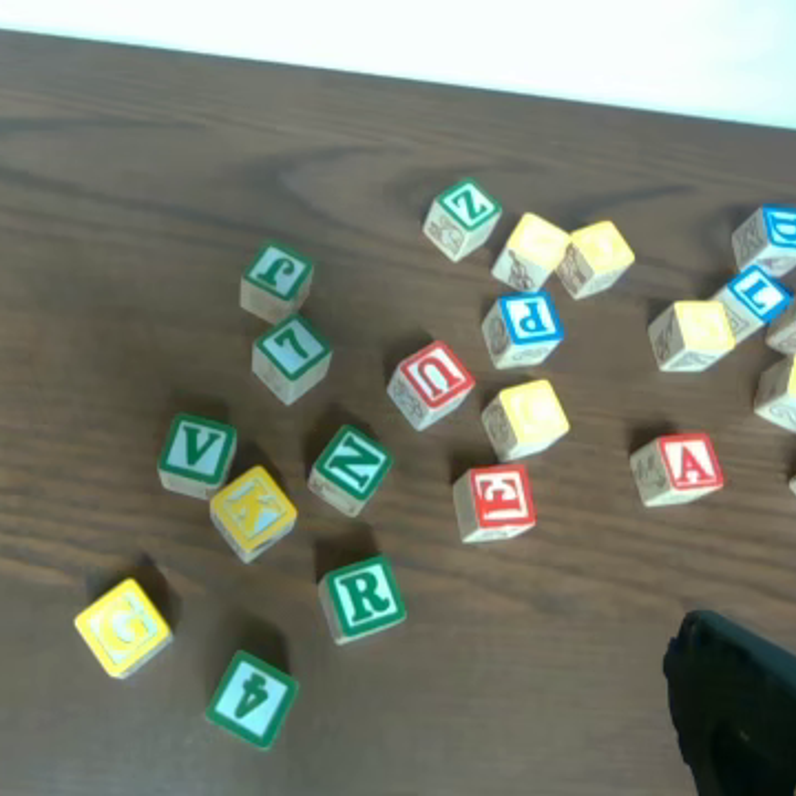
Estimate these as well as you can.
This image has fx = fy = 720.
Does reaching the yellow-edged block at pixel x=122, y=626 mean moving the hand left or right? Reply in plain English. With the gripper as reference, the yellow-edged block at pixel x=122, y=626 sits to the left.
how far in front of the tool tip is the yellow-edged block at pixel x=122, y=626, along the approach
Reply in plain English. The along-axis distance from the fingertips to the yellow-edged block at pixel x=122, y=626 works out to 6 in.
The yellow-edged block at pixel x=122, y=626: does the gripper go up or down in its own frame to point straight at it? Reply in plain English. In gripper coordinates, the vertical direction toward the yellow-edged block at pixel x=122, y=626 is down.
